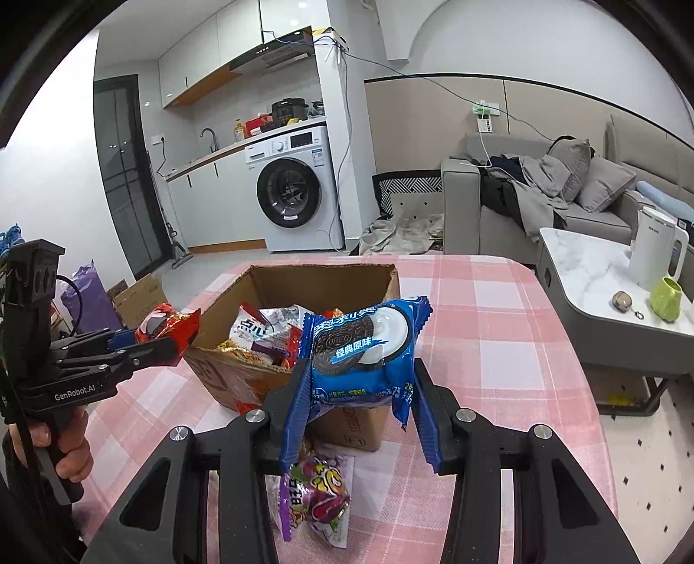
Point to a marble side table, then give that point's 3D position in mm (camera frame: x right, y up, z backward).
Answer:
(577, 268), at (736, 110, -676)

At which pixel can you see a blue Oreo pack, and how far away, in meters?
[365,347], 0.108 meters

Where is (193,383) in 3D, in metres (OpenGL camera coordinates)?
(-0.259, -0.128, -0.344)

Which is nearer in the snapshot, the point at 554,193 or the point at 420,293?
the point at 420,293

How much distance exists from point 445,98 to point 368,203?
1183mm

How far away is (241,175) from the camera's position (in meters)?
1.992

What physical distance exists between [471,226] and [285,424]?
1.658 m

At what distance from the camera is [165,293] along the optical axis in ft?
6.501

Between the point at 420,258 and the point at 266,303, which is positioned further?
the point at 420,258

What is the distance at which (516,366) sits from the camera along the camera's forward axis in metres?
0.305

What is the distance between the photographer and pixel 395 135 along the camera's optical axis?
2.010 meters

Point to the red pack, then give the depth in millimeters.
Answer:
[166, 326], 217 millimeters

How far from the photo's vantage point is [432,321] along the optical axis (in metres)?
0.408

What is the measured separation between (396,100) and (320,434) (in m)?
2.470

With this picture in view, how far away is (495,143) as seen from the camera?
5.377ft

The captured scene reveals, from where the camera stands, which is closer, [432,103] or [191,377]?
[191,377]

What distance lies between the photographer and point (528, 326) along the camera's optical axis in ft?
1.188

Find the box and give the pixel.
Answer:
(217, 369)

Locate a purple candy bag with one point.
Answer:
[321,499]

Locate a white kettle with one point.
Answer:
[654, 251]

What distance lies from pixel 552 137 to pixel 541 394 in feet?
7.756

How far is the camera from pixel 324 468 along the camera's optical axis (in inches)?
7.20

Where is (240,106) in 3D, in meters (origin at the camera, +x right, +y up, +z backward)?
(-1.276, 2.081, -2.079)
